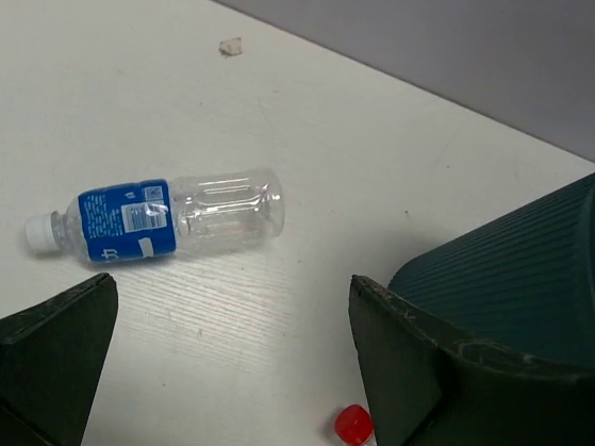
<question>Which way do you shift the gripper sideways to widen the gap between it and the red cap at pixel (353,426)?</question>
<answer>Left.</answer>
<question>When the red cap at pixel (353,426) is moved to the small scrap, does it go right or left in the photo?</question>
<answer>Left.</answer>
<question>Assuming the small scrap stays put, should the red cap at pixel (353,426) be carried down or up in the picture to reach it?</question>
<answer>Up.</answer>
<question>If the gripper were moved 80 cm forward, would its fingertips pass beyond the small scrap? Return a boolean.</question>
<answer>True</answer>
